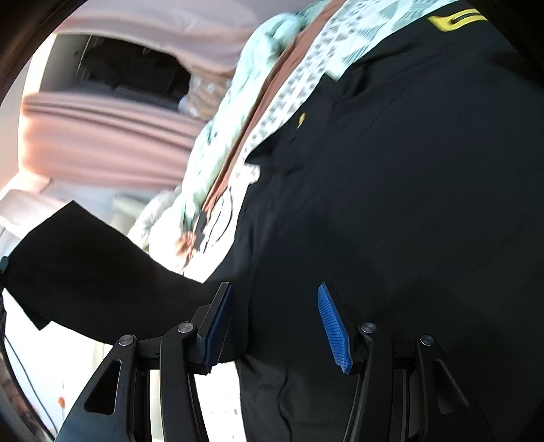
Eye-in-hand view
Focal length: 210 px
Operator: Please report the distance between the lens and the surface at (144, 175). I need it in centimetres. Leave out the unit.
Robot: 126.2
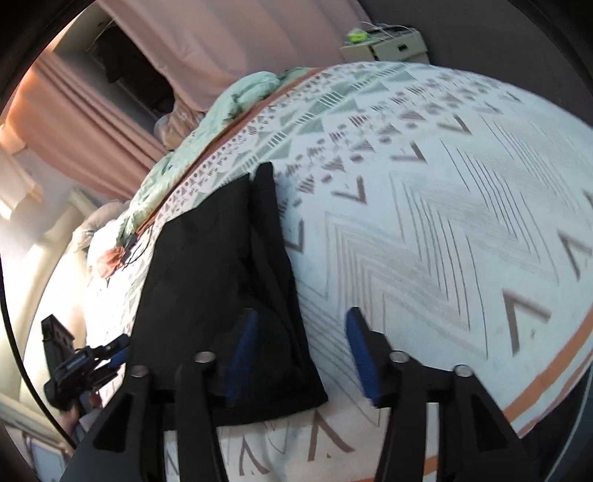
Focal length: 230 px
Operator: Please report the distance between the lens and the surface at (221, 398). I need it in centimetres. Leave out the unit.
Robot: 6.1
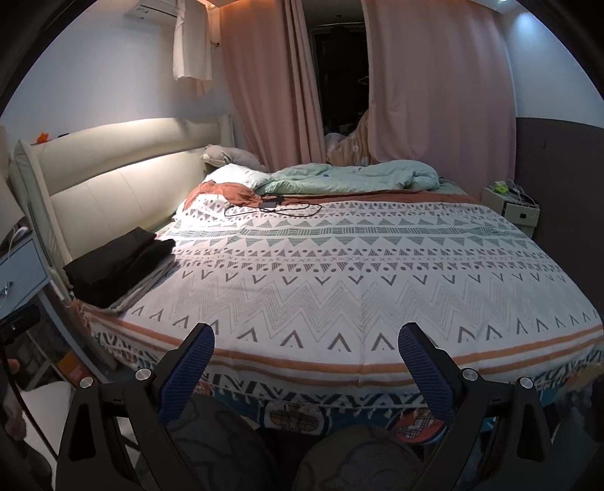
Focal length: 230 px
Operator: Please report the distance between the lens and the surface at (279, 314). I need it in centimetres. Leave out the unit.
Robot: 48.9
